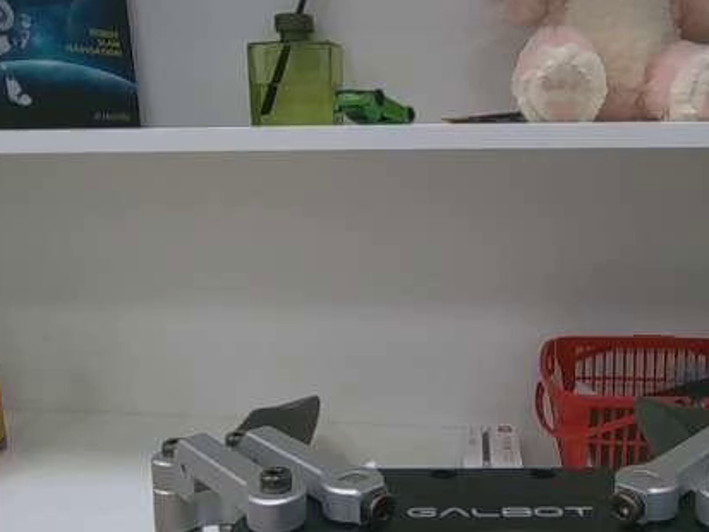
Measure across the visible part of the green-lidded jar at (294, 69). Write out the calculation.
Real size ~ 9.7 cm
Edge pixels: (249, 69), (342, 69)
Apparent size = 342 - 249 = 93 px
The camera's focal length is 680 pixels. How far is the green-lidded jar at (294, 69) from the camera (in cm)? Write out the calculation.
Distance = focal length * real size / apparent size = 680 * 9.7 / 93 = 70.9 cm
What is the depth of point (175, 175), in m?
0.78
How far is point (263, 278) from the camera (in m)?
0.78
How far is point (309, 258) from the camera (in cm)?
77.3
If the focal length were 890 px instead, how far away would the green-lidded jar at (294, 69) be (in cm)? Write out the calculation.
Distance = focal length * real size / apparent size = 890 * 9.7 / 93 = 92.8 cm
